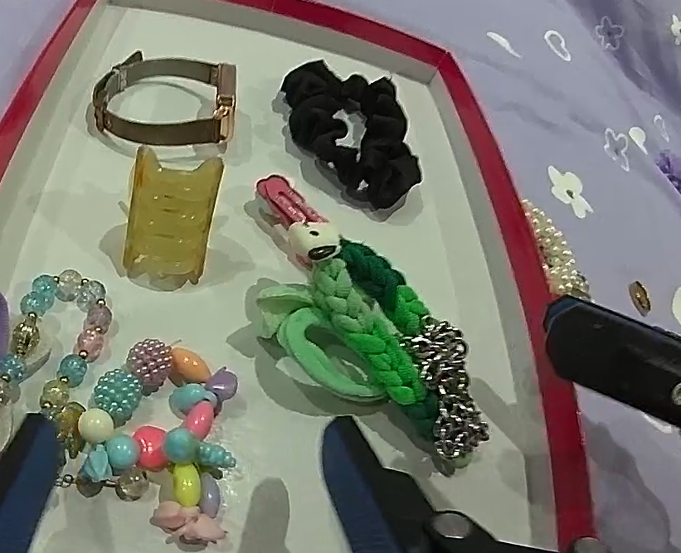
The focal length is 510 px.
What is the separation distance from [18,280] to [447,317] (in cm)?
15.9

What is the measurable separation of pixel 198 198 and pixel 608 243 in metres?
0.288

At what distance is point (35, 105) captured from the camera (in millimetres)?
159

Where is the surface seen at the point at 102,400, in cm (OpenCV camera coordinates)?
(-6.2, 3.3, 12.2)

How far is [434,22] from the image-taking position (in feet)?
1.159

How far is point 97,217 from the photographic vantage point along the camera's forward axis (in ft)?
0.524

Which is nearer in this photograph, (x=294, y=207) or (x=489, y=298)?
(x=294, y=207)

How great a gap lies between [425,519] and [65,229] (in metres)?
0.140

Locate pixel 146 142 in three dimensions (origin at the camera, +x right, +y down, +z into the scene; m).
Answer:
(-0.072, -0.053, 0.182)

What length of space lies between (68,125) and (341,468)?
16.3 cm

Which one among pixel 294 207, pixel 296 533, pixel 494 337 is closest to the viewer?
pixel 296 533

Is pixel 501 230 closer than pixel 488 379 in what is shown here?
No

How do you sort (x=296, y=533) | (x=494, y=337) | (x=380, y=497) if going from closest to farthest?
(x=380, y=497), (x=296, y=533), (x=494, y=337)

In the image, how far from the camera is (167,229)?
0.493 ft

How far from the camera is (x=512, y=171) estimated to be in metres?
0.303

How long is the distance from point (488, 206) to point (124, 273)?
17.0cm

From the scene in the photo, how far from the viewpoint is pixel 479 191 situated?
251 millimetres

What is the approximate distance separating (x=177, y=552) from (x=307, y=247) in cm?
9.2

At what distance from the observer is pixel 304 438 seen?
0.495ft

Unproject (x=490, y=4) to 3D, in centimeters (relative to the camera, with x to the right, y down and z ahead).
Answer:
(15.8, -24.9, 42.2)

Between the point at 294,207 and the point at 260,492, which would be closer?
the point at 260,492

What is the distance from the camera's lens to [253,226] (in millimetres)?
188

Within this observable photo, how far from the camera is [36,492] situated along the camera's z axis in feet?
0.261
